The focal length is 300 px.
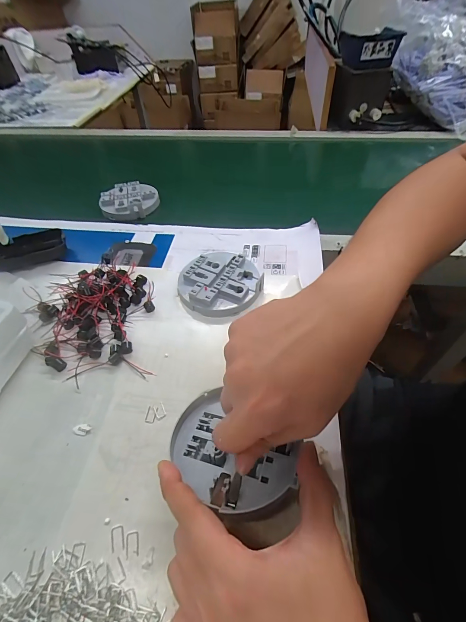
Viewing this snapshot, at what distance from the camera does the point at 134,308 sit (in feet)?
1.209

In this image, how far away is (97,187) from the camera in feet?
3.148

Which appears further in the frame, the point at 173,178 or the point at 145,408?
the point at 173,178

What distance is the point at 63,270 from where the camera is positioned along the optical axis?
41.8 cm

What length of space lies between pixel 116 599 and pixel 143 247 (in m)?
0.385

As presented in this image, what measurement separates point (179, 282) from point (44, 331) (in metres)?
0.164

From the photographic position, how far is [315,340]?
0.181 meters

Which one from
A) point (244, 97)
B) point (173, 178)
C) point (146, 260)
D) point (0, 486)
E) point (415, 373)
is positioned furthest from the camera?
point (244, 97)

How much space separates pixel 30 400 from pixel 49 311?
0.363 ft

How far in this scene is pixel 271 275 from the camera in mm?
404

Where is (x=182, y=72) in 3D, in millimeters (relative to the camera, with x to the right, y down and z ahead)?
(-340, -1596, 2005)

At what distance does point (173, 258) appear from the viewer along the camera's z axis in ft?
1.410

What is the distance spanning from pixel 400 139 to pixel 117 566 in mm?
911

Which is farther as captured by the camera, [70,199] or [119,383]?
[70,199]

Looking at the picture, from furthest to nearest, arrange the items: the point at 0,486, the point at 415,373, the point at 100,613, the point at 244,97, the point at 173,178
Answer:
the point at 244,97, the point at 173,178, the point at 415,373, the point at 0,486, the point at 100,613

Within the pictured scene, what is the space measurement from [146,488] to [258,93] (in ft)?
8.152

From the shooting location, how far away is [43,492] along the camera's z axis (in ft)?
0.805

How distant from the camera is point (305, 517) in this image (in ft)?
0.616

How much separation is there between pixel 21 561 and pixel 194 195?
0.943 metres

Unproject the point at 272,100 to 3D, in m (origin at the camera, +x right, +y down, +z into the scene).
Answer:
(0.280, -1.474, 2.095)

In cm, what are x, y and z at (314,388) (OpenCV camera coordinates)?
(4.8, 4.5, 17.6)

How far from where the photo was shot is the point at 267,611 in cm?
15.0
